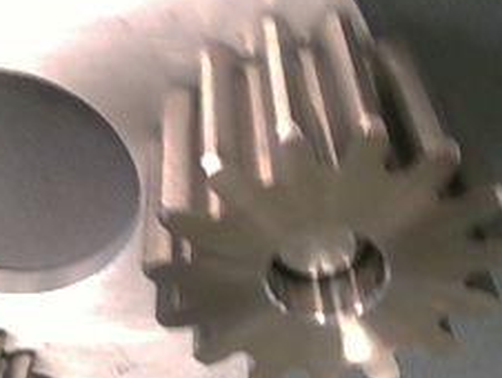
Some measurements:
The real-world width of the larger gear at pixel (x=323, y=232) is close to 1.9 inches.
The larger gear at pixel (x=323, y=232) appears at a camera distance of 4.4 inches.
